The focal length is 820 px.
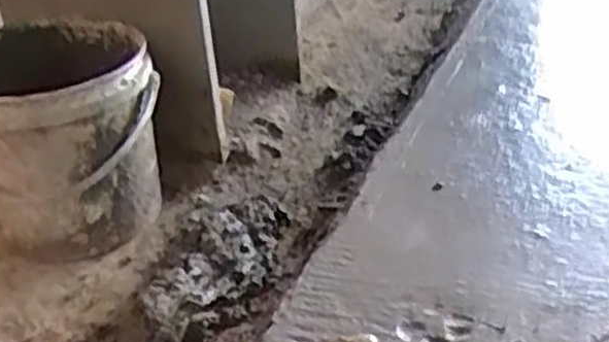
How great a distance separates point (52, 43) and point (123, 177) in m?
0.214

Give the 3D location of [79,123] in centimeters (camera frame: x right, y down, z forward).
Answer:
(-21.7, -4.6, 83.0)

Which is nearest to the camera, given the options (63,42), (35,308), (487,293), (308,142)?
(487,293)

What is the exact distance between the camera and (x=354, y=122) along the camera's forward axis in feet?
3.793

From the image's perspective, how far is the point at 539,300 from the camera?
0.650 meters

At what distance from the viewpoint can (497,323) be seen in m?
0.637

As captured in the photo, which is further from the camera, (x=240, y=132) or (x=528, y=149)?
(x=240, y=132)

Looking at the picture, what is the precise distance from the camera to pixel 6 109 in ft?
2.641

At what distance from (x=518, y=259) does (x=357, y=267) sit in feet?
0.480

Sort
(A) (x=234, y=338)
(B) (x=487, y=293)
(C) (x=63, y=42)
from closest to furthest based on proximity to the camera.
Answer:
(B) (x=487, y=293), (A) (x=234, y=338), (C) (x=63, y=42)

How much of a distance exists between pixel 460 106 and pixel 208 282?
16.00 inches

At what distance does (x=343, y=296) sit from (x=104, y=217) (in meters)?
0.323

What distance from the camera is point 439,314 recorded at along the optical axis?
64.6 cm

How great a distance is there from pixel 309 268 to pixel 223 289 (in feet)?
0.374

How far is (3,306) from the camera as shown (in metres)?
0.837

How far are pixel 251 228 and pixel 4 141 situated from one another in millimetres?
254

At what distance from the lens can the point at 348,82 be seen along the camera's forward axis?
4.290ft

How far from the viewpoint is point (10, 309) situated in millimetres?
836

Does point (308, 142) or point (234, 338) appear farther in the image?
point (308, 142)

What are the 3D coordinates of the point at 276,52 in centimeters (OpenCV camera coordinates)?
(-4.1, -18.0, 126.5)

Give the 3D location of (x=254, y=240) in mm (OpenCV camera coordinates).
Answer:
(-52, 73, 857)

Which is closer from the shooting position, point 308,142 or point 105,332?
point 105,332

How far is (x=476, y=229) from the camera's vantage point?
2.522 ft
